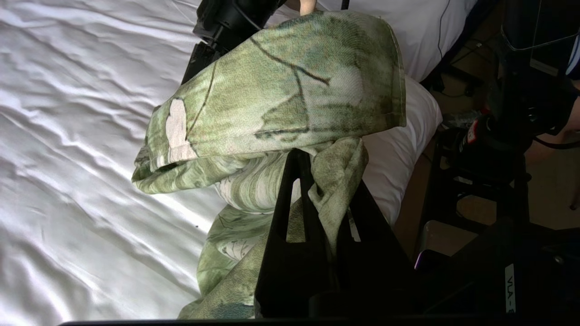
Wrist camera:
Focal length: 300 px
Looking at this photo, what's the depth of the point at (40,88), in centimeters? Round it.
about 46 centimeters
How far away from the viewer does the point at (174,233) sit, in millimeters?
about 389 millimeters
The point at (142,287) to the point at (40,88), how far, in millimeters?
about 363 millimeters
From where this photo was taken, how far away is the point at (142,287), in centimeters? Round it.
about 35 centimeters
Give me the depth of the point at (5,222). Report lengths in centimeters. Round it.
about 36 centimeters
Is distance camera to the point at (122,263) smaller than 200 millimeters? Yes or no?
no
